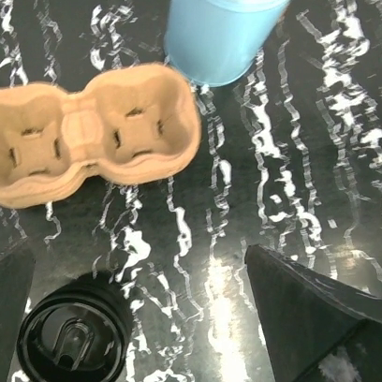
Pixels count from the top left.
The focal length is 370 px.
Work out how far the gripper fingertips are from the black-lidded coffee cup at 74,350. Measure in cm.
approximately 20.2 centimeters
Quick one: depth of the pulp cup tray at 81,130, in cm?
approximately 33.3 centimeters
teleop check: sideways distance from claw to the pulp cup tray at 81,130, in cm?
left: 6.0 centimeters
